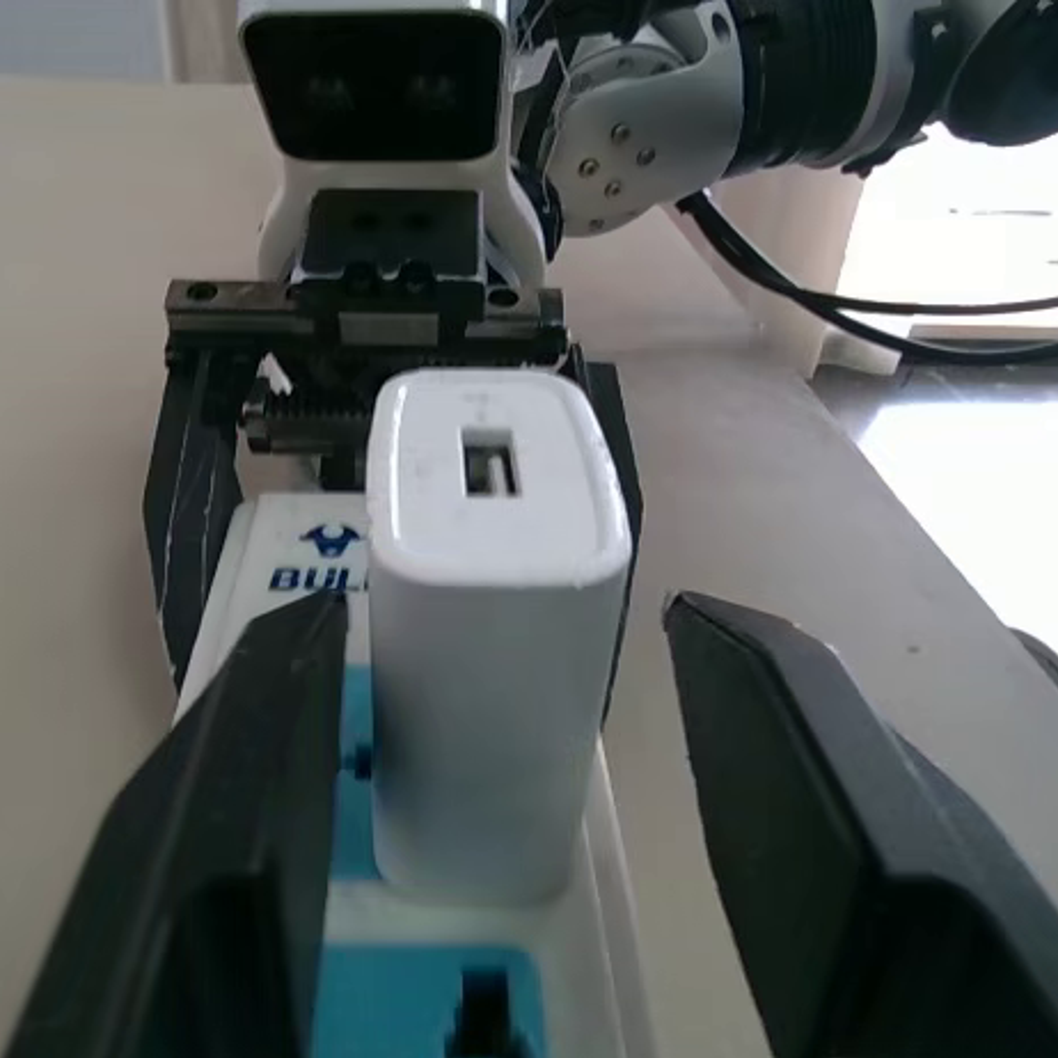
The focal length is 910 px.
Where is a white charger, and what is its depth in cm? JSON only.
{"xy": [495, 621], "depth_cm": 8.2}
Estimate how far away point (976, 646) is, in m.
0.19
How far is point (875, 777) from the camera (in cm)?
6.6
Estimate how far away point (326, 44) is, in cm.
14.6
